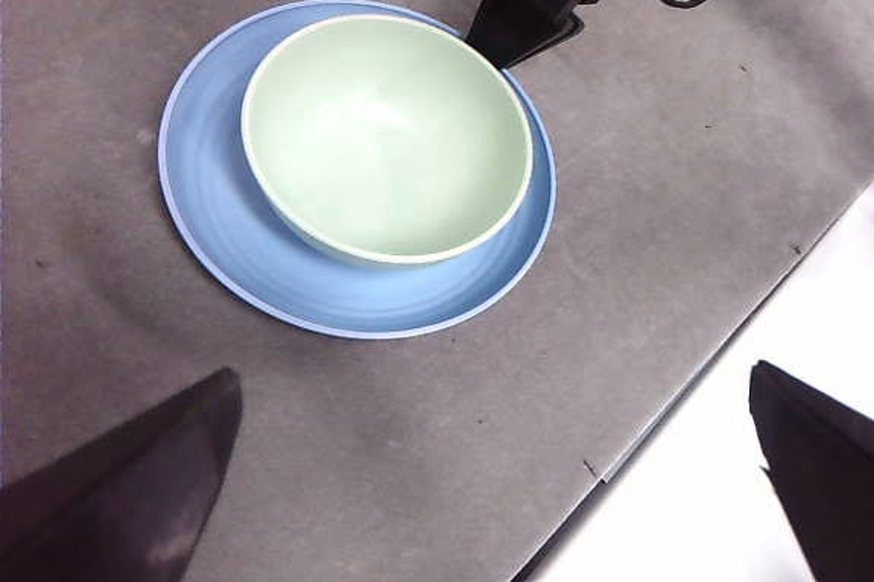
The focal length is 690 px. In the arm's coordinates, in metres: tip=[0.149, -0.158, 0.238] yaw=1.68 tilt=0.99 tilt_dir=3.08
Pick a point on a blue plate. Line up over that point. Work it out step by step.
Blue plate: pixel (228, 224)
Where the gripper would land: (375, 570)
Error right in the picture ≈ -0.093 m
Error up in the picture ≈ 0.155 m
Picture right, in the arm's axes = (cos(yaw), sin(yaw)) = (cos(1.68), sin(1.68)) = (-0.109, 0.994)
Picture up, in the arm's axes = (-sin(yaw), cos(yaw)) = (-0.994, -0.109)
Move = error right · picture right + error up · picture up = -0.093 · (-0.109, 0.994) + 0.155 · (-0.994, -0.109) = (-0.144, -0.109) m
Goal = tip + move = (0.149, -0.158) + (-0.144, -0.109) = (0.005, -0.267) m
Length of the move = √((-0.144)² + (-0.109)²) = 0.181 m
Lined up already (within 0.02 m)? 0.181 ≥ 0.02, so no
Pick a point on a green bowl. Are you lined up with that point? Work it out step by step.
Green bowl: pixel (389, 149)
Where the gripper would land: (375, 570)
Error right in the picture ≈ -0.016 m, ignoring height (the point only appears right of the landing spot because of the viewpoint)
Error up in the picture ≈ 0.215 m
Picture right, in the arm's axes = (cos(yaw), sin(yaw)) = (cos(1.68), sin(1.68)) = (-0.109, 0.994)
Picture up, in the arm's axes = (-sin(yaw), cos(yaw)) = (-0.994, -0.109)
Move = error right · picture right + error up · picture up = -0.016 · (-0.109, 0.994) + 0.215 · (-0.994, -0.109) = (-0.212, -0.039) m
Goal = tip + move = (0.149, -0.158) + (-0.212, -0.039) = (-0.063, -0.197) m
Length of the move = √((-0.212)² + (-0.039)²) = 0.216 m
Lined up (within 0.02 m)? 0.216 ≥ 0.02, so no
